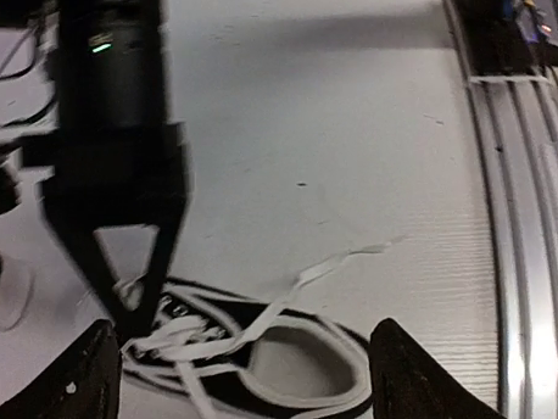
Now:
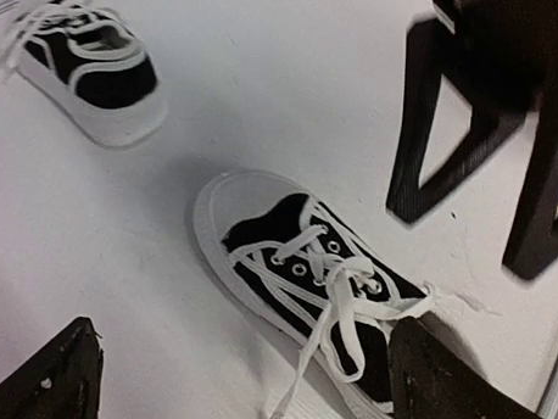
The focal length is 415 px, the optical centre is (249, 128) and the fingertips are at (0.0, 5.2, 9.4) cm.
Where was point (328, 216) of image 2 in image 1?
[166, 284]
